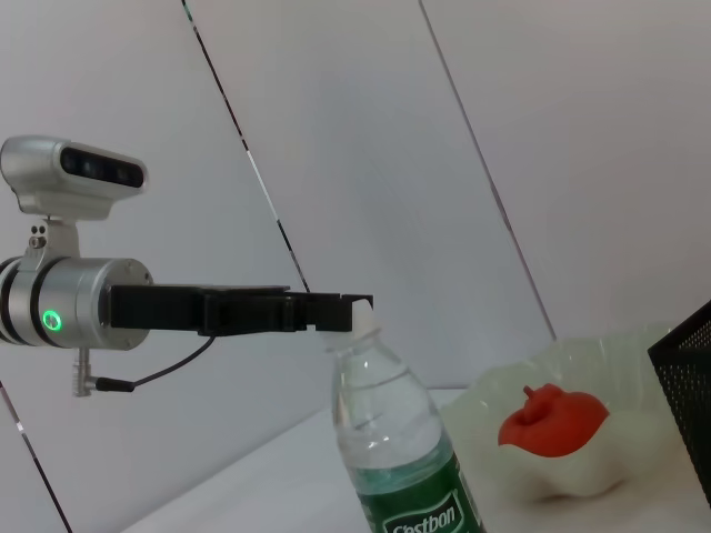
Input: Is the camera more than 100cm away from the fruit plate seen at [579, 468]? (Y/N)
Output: N
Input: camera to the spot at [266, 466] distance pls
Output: 82.9cm
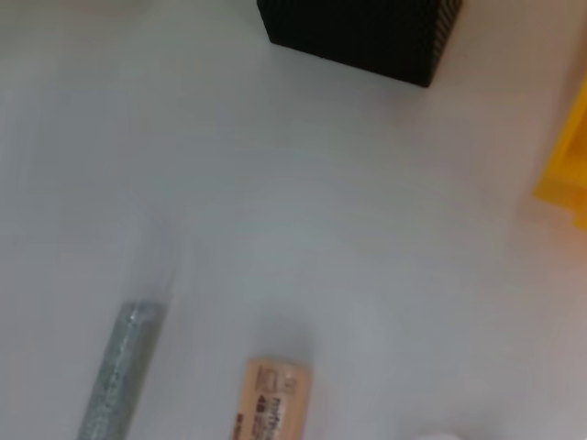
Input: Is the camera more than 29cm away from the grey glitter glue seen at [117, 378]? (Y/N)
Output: N
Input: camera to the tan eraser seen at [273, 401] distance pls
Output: 18.3cm
